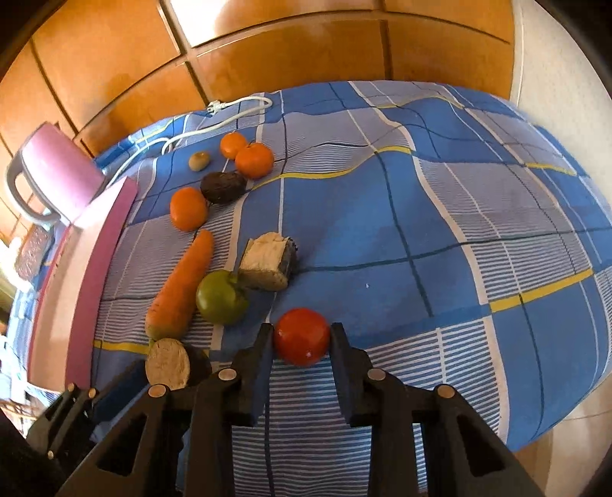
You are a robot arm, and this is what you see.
Query: camera distance: the carrot at [180, 287] less than the surface at [154, 200]? Yes or no?
Result: yes
Query: Nearer to camera: the surface at [178, 155], or the surface at [168, 206]?
Result: surface at [168, 206]
Query: What's the range from the camera to the surface at [373, 348], in m? Leave out the unit.
Result: 0.11
Query: Depth reading at the glossy red tomato at [302, 337], in m? Leave out the unit.
Result: 0.11
Query: Please report the distance between the lens and the surface at [251, 412]. In m, please. Leave out the unit.
Result: 0.06
Query: The surface at [381, 289] and the surface at [120, 238]: which is further from the camera?
Result: surface at [120, 238]
